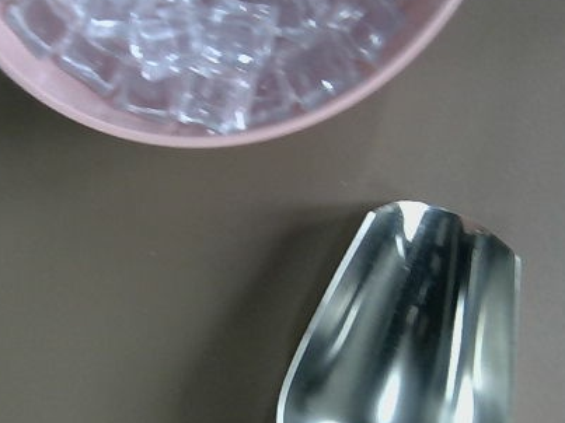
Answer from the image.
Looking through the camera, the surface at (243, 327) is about 319 mm away.
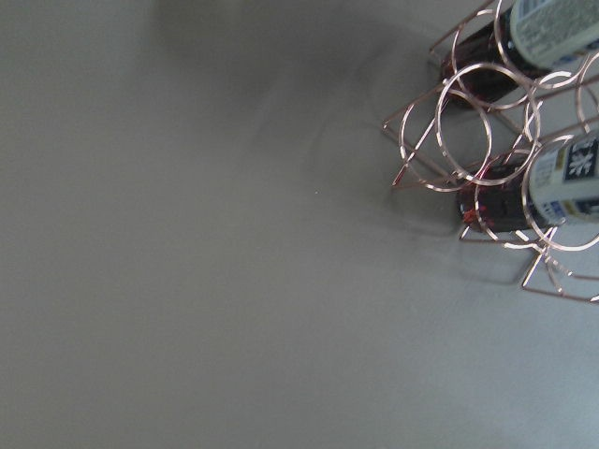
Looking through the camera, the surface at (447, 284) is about 434 mm away.
